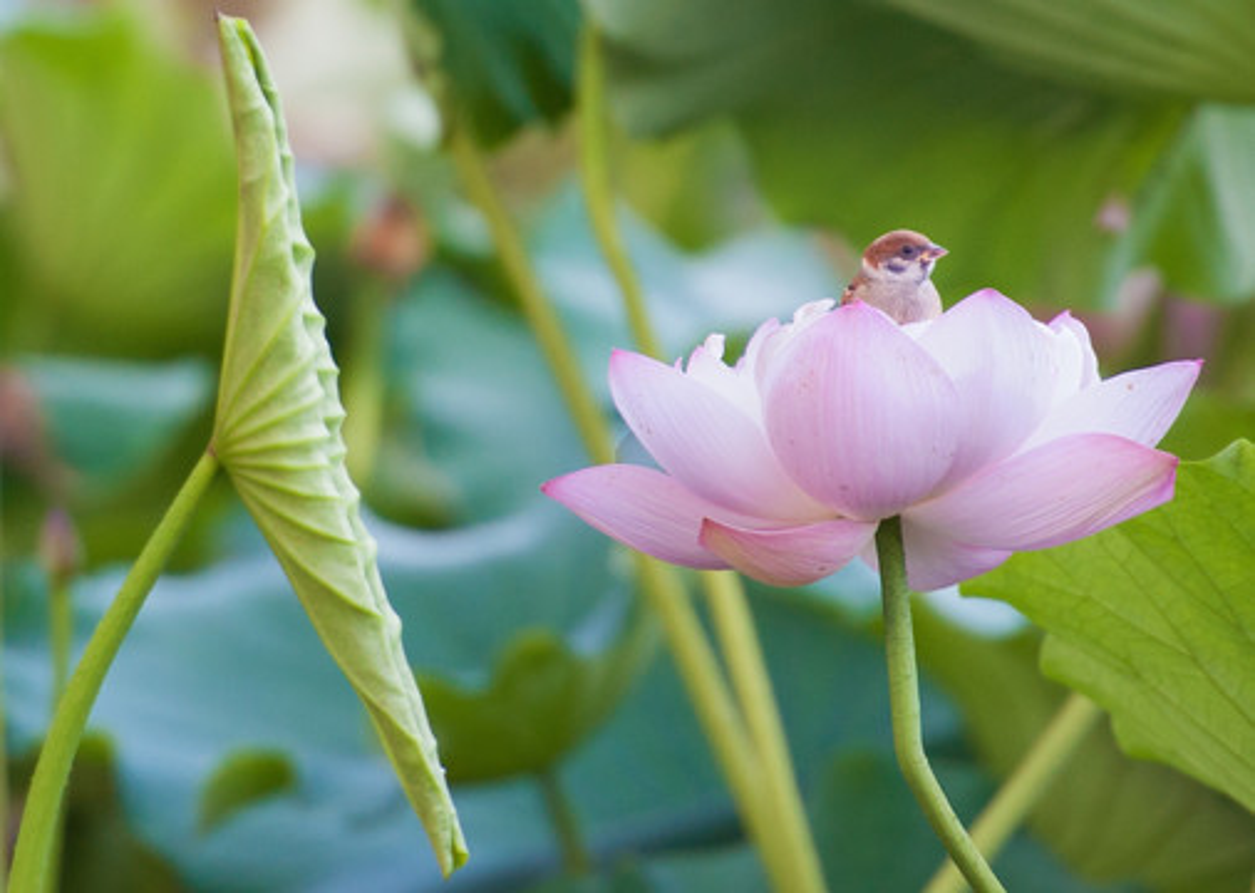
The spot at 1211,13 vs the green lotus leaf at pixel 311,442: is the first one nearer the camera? No.
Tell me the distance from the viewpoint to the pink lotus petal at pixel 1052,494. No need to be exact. 0.80 m.
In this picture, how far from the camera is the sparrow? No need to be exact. 0.86 m.
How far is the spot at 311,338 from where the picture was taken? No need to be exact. 0.87 m.
